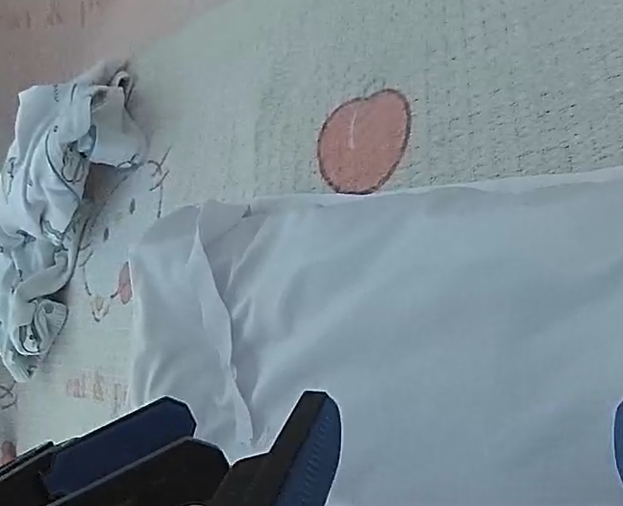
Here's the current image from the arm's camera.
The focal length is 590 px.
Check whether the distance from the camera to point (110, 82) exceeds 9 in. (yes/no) Yes
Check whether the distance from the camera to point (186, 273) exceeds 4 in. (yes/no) Yes
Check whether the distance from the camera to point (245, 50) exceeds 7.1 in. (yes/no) Yes
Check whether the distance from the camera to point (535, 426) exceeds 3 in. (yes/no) Yes
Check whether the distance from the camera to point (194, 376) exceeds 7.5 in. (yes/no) Yes
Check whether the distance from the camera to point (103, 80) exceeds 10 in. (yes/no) Yes
